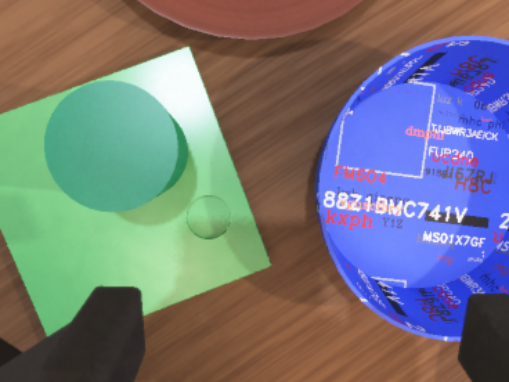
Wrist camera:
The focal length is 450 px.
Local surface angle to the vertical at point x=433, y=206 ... 90 degrees
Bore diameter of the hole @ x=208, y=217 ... 0.9in
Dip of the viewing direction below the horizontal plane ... 84 degrees
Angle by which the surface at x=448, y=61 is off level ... 78 degrees
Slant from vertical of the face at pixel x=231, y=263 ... 90 degrees
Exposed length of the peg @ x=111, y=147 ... 2.5in
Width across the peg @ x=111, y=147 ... 1.7in
